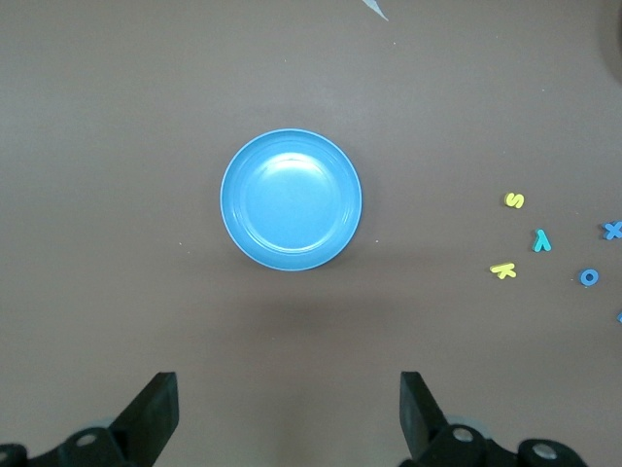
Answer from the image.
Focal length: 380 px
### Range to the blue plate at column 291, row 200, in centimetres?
54.3 centimetres.

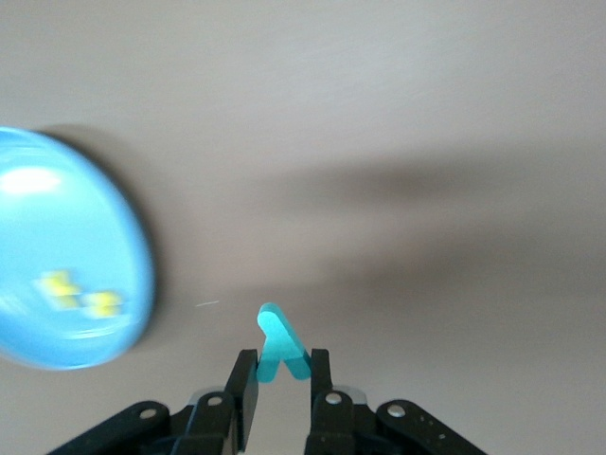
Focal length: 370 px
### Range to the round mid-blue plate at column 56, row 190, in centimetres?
27.9 centimetres.

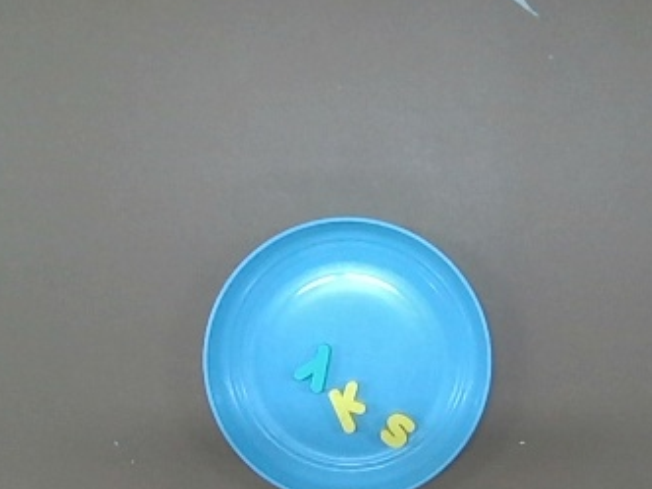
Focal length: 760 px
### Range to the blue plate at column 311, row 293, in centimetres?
53.9 centimetres.

